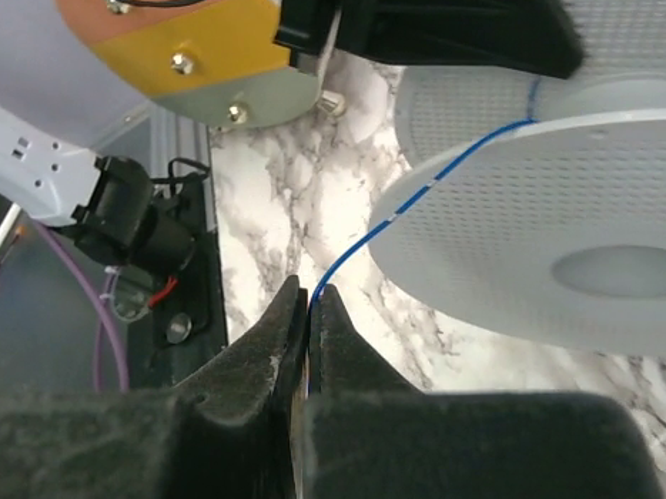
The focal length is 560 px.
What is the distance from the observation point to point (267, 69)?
49.1cm

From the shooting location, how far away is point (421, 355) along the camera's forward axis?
41.7 cm

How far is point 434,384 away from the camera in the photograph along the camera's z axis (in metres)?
0.40

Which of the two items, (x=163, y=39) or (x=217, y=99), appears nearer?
(x=163, y=39)

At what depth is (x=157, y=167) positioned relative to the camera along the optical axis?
696mm

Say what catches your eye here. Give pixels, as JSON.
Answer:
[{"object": "blue cable", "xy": [428, 181]}]

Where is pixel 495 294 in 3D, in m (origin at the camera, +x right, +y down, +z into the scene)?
(0.072, 0.020, 0.248)

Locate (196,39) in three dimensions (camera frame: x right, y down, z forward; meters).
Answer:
(-0.118, -0.181, 0.473)

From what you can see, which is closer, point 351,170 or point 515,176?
point 515,176

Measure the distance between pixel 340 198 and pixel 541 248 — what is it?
1.092 ft

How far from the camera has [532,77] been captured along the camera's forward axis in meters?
0.21

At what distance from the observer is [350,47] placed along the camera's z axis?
182 millimetres

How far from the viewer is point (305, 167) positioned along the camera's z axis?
1.837ft

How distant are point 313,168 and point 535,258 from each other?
1.214 feet

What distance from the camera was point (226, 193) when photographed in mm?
609

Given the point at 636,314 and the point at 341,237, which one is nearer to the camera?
the point at 636,314

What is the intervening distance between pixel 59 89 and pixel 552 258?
733 mm

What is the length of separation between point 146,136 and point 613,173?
690 mm
